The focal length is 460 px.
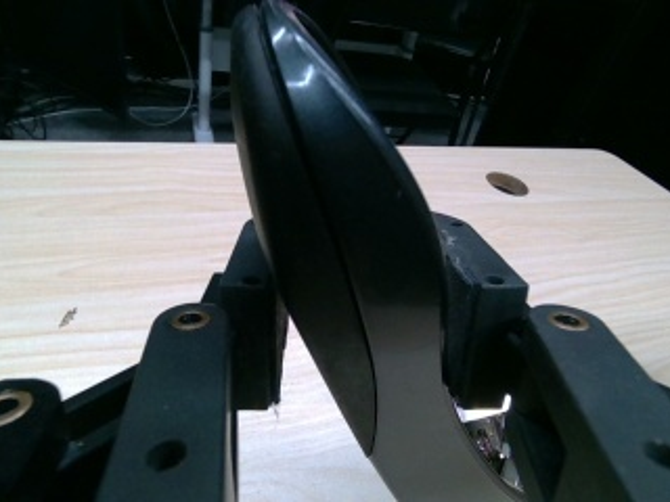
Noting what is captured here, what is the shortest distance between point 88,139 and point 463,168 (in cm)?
149.9

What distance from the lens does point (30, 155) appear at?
15.30 inches

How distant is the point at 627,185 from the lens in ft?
1.963

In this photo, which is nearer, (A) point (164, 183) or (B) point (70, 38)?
(A) point (164, 183)

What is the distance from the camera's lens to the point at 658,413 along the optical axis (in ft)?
0.186

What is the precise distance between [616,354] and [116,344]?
267 millimetres

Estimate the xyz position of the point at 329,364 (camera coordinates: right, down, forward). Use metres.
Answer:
(-0.001, 0.021, 0.085)

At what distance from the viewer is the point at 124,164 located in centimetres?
40.8

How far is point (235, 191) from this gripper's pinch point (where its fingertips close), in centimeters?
31.8

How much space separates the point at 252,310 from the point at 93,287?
26.1 cm

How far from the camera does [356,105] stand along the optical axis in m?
0.064

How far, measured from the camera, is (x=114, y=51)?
52.60 inches

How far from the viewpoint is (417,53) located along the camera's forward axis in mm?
1686

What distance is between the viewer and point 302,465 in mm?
236

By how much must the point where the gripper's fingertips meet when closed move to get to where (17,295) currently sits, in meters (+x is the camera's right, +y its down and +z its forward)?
(-0.206, 0.026, 0.166)

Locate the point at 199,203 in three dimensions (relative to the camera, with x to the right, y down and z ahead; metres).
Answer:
(-0.115, -0.040, 0.385)

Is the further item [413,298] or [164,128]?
[164,128]

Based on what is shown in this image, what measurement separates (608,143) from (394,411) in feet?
5.021

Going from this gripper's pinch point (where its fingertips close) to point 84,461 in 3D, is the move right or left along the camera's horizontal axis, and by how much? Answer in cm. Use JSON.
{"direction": "left", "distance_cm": 3.9}

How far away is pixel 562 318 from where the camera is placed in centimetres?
7.6

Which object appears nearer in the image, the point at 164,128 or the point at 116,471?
the point at 116,471

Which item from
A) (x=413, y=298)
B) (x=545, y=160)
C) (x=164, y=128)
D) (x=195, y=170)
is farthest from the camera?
(x=164, y=128)

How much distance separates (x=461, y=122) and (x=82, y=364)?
4.297 ft

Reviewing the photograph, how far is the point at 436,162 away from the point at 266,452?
39.7 centimetres

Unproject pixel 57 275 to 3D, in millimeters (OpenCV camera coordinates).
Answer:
(-186, 16, 297)

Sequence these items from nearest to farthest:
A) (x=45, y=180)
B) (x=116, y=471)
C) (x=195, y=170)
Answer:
(x=116, y=471) < (x=45, y=180) < (x=195, y=170)

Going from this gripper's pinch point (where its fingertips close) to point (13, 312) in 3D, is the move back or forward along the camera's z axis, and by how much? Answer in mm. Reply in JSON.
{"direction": "forward", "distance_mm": 157}
